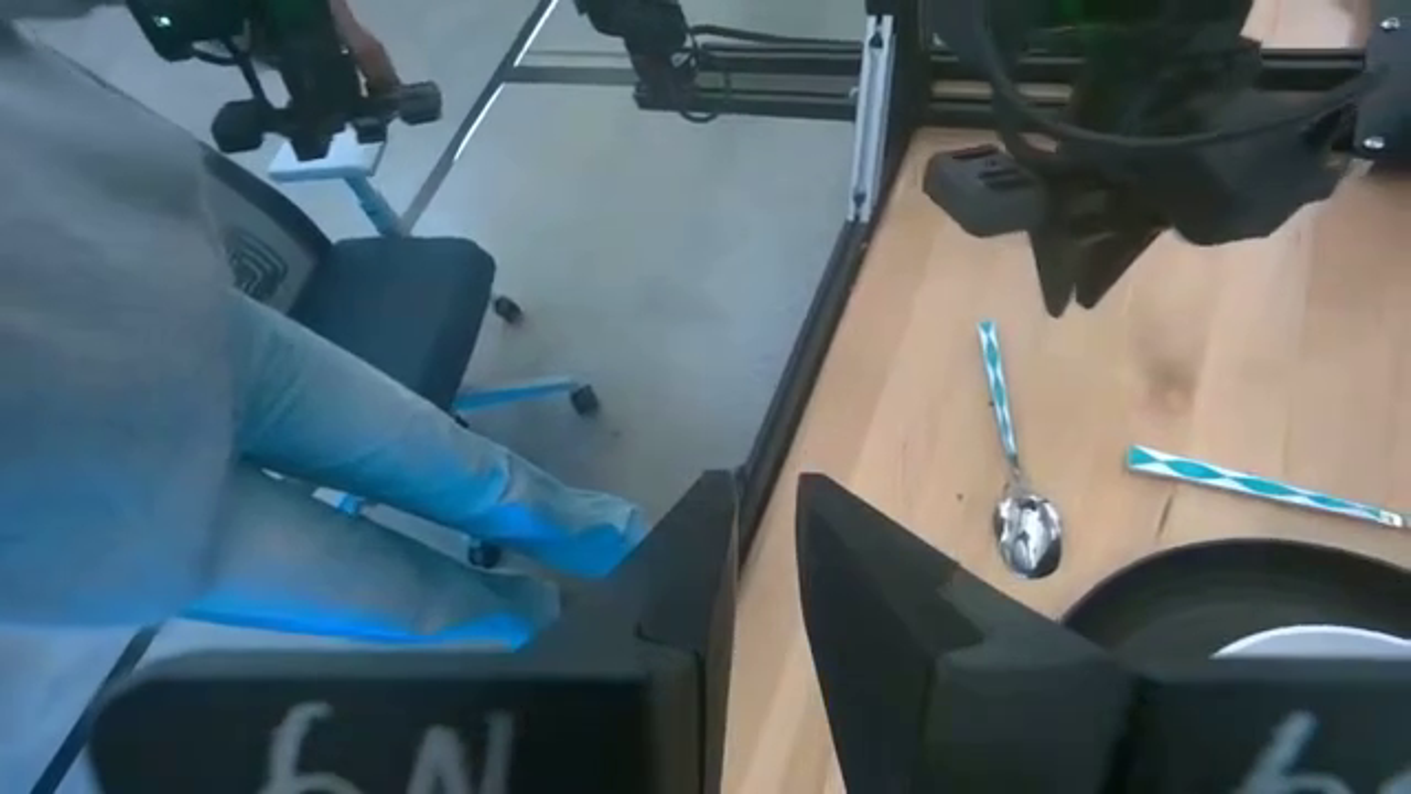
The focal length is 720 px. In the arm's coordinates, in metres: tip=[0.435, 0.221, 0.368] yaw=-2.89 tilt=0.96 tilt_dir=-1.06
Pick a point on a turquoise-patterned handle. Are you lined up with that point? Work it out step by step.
Turquoise-patterned handle: at (1149, 462)
Where the gripper would land, going straight down: (947, 748)
Error right in the image ≈ 0.146 m
Error up in the image ≈ 0.154 m
Image right, in the arm's axes = (cos(yaw), sin(yaw)) = (cos(-2.89), sin(-2.89)) = (-0.969, -0.249)
Image up, in the arm's axes = (-sin(yaw), cos(yaw)) = (0.249, -0.969)
Move = error right · image right + error up · image up = 0.146 · (-0.969, -0.249) + 0.154 · (0.249, -0.969) = (-0.103, -0.186) m
New position = tip + move = (0.435, 0.221) + (-0.103, -0.186) = (0.332, 0.035) m
Distance to move = √((-0.103)² + (-0.186)²) = 0.213 m
Lined up (within 0.02 m)? 0.213 ≥ 0.02, so no
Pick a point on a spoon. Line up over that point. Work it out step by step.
Spoon: at (1026, 514)
Where the gripper would land, going straight down: (947, 748)
Error right in the image ≈ 0.069 m
Error up in the image ≈ 0.130 m
Image right, in the arm's axes = (cos(yaw), sin(yaw)) = (cos(-2.89), sin(-2.89)) = (-0.969, -0.249)
Image up, in the arm's axes = (-sin(yaw), cos(yaw)) = (0.249, -0.969)
Move = error right · image right + error up · image up = 0.069 · (-0.969, -0.249) + 0.130 · (0.249, -0.969) = (-0.034, -0.143) m
New position = tip + move = (0.435, 0.221) + (-0.034, -0.143) = (0.401, 0.078) m
Distance to move = √((-0.034)² + (-0.143)²) = 0.147 m
Already lined up (within 0.02 m)? 0.147 ≥ 0.02, so no
